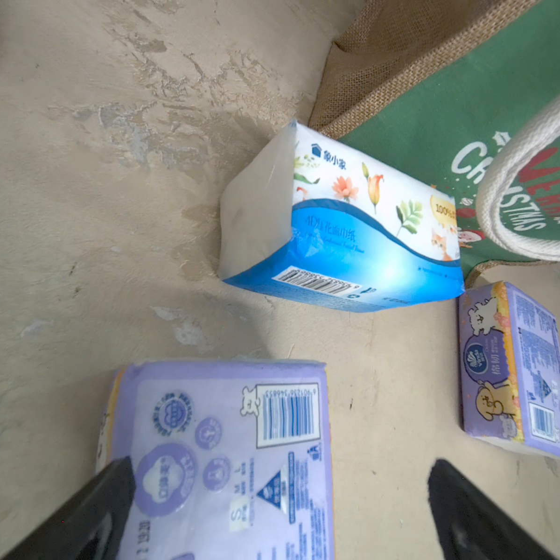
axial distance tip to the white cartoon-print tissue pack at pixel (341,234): 7.6 cm
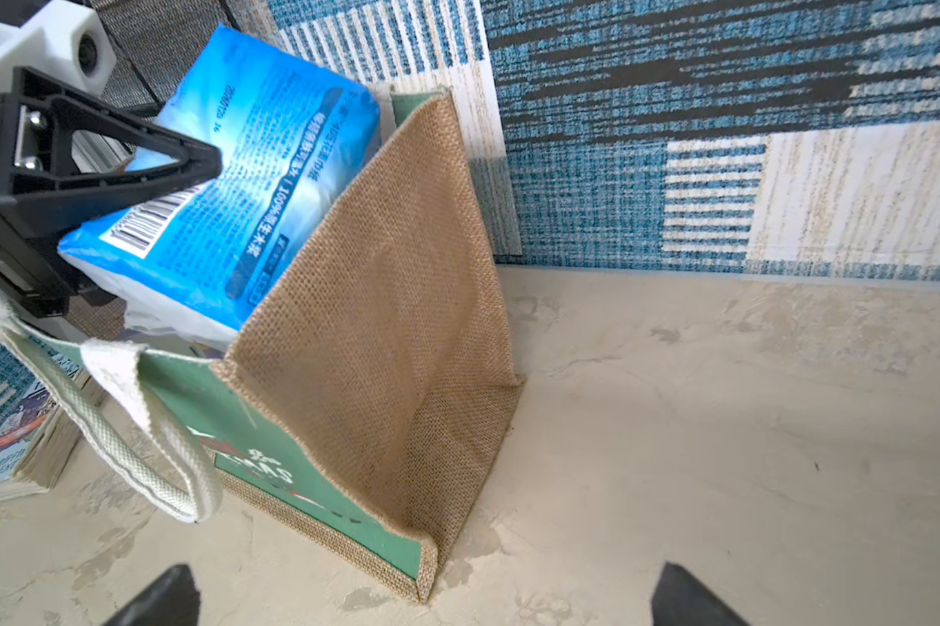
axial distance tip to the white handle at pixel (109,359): 9.2 cm
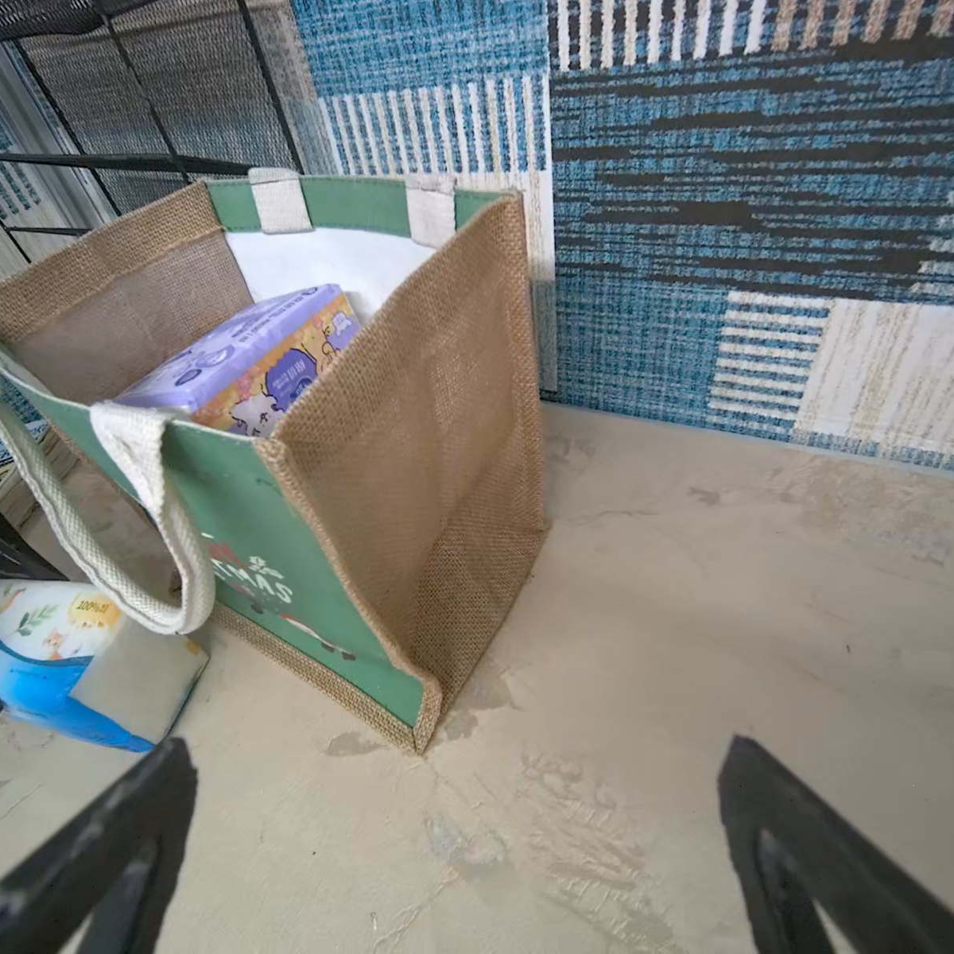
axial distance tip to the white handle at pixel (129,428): 10.6 cm
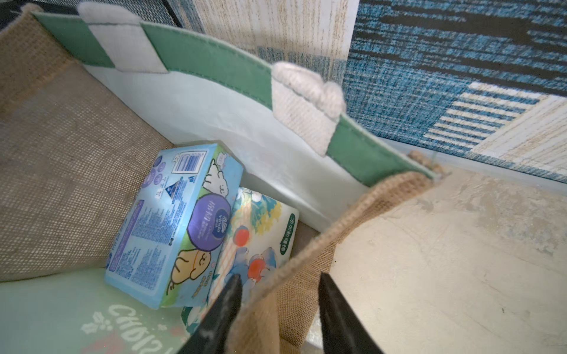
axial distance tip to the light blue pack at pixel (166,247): 6.9 cm
